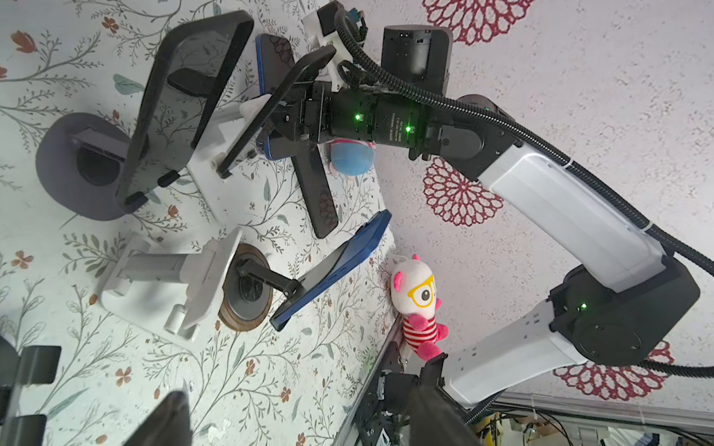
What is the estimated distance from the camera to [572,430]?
91.3 cm

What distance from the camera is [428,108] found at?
0.376 m

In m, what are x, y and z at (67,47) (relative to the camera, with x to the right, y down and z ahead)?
(-0.243, -0.138, 0.252)

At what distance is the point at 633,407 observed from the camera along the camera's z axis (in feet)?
2.787

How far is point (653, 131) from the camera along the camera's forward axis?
2.188ft

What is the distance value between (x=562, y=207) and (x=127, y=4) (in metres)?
0.478

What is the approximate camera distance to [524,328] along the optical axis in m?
0.499

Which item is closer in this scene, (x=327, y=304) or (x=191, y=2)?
(x=191, y=2)

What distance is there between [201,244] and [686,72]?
770 mm

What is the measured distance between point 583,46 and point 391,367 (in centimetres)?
63.8

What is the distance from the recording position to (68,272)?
0.237 meters

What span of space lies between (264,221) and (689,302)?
437 millimetres

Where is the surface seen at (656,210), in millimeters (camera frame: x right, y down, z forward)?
(520, -23, 705)

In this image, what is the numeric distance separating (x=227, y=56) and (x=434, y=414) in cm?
20.6

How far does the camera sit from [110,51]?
28.6cm

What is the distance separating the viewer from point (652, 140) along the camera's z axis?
67.2 cm

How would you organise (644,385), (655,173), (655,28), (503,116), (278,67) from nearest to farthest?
(503,116)
(278,67)
(655,28)
(655,173)
(644,385)

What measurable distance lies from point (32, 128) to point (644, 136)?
85.8cm

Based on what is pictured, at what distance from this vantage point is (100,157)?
0.861 ft

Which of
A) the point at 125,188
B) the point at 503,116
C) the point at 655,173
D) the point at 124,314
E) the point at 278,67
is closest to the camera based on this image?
the point at 125,188

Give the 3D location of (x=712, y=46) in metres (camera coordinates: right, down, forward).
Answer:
(0.526, -0.250, 0.606)

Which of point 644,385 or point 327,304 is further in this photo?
point 644,385

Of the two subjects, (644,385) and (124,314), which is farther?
(644,385)
